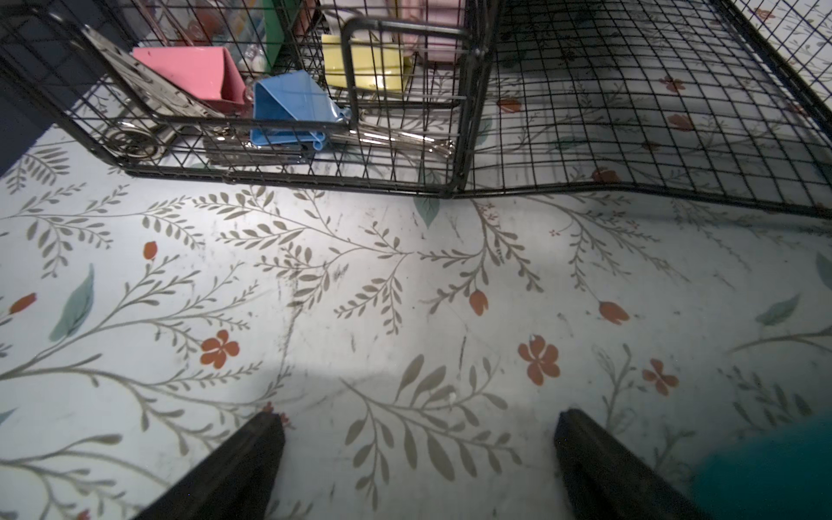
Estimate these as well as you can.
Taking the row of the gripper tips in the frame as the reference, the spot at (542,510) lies below it.
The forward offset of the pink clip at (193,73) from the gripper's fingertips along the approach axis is 10.9 centimeters.
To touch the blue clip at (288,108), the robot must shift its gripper 5.5 centimeters to the left, 8.6 centimeters up and 7.8 centimeters forward.
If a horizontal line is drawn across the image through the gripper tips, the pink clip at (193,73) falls above it.
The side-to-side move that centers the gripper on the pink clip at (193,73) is 11.2 centimeters to the left.
